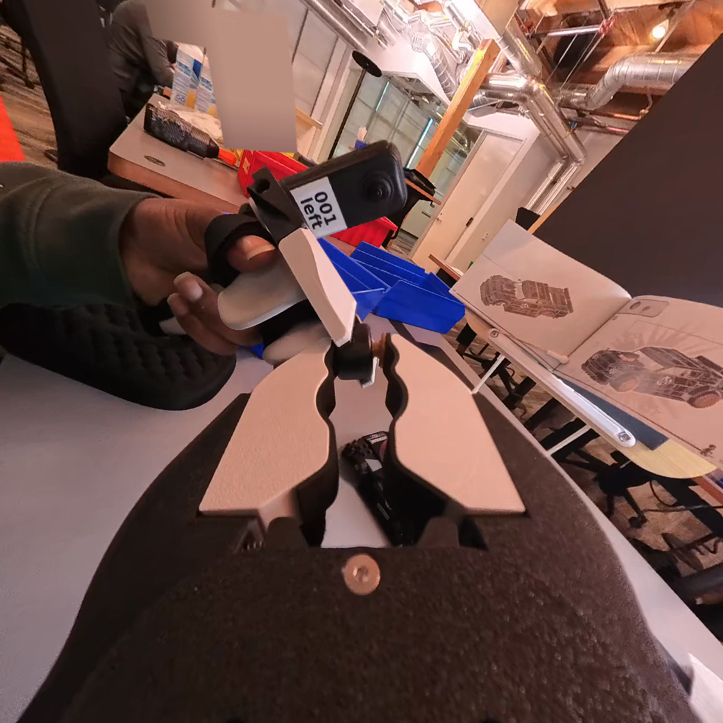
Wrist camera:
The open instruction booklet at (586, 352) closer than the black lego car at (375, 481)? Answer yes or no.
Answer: No.
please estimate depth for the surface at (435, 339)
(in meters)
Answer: Roughly 0.796 meters.
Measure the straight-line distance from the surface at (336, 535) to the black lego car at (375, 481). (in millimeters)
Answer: Roughly 62 millimeters.
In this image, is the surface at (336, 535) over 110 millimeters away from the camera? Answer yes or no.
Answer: Yes.
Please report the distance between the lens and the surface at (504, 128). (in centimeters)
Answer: Roughly 471.8 centimeters.
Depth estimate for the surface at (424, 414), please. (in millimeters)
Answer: Roughly 86 millimeters.
